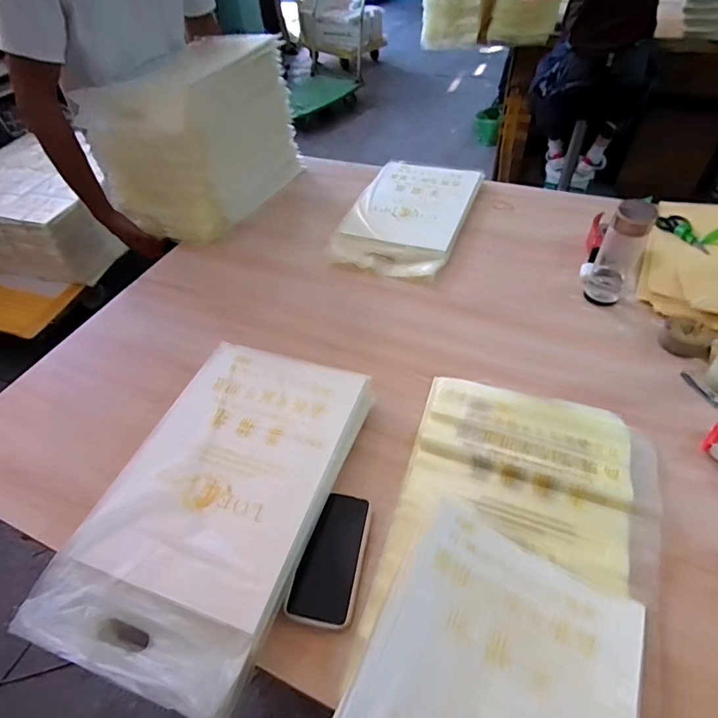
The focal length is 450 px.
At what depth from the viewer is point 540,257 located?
935 millimetres

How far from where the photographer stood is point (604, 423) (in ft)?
2.239

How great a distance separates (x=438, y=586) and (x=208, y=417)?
1.293 ft

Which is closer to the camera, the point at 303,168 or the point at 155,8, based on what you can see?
the point at 155,8

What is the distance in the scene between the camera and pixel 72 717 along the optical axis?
3.784ft

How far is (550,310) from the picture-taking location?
2.884ft

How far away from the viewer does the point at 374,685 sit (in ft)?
1.390

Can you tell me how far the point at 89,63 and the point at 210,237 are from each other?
1.362 feet

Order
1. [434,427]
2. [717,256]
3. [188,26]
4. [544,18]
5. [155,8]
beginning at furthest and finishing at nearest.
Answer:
[544,18]
[188,26]
[155,8]
[717,256]
[434,427]

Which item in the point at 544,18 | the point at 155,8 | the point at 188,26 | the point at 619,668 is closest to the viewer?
the point at 619,668

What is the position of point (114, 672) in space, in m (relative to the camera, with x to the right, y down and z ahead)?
(-0.246, 0.315, 0.450)

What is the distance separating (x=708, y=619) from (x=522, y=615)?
218 millimetres

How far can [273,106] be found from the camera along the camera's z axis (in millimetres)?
1124

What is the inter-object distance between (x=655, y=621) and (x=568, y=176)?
1.992 m

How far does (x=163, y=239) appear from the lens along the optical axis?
3.686 feet

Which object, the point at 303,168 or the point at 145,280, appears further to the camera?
the point at 303,168

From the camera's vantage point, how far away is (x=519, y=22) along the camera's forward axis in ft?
6.215

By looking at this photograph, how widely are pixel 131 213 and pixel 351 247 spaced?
576 mm

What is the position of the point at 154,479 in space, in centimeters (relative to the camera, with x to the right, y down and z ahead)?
(-27.6, 16.3, 60.4)

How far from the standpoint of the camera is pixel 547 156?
2.245m

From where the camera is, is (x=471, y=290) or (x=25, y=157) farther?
(x=25, y=157)

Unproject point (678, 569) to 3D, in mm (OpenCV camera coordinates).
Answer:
(389, 257, 544)

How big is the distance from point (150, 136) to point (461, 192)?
0.727m
